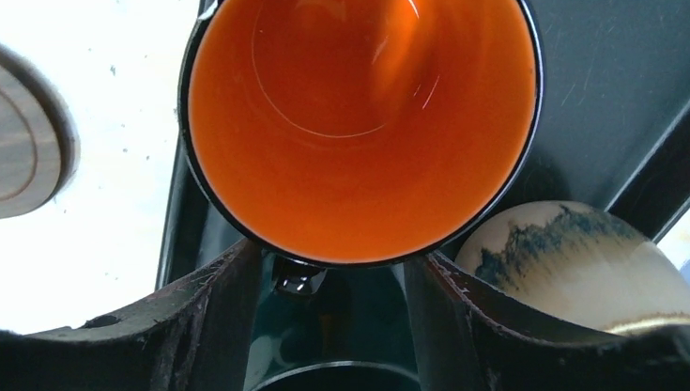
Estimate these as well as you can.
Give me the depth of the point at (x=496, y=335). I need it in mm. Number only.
63

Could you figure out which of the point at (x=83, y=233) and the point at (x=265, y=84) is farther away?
point at (x=83, y=233)

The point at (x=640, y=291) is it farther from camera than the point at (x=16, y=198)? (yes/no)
No.

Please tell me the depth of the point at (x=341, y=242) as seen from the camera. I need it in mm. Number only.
111

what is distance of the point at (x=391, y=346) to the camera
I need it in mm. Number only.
158

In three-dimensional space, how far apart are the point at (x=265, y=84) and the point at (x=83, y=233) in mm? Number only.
134

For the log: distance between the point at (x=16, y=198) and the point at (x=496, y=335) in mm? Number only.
219

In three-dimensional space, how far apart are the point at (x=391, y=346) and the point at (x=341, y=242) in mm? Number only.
68

